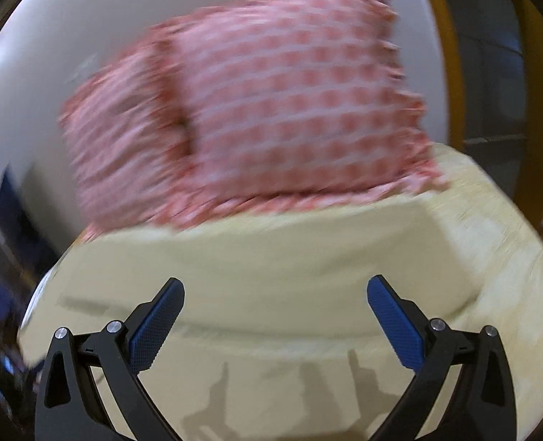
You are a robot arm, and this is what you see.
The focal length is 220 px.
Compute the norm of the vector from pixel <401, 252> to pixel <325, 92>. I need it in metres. about 0.217 m
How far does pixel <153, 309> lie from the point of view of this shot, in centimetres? about 8.1 cm
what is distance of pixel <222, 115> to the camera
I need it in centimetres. about 30.0 cm
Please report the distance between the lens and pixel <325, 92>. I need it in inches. about 9.8 in
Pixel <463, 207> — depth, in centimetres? about 21.4 cm
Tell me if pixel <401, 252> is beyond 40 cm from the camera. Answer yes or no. no
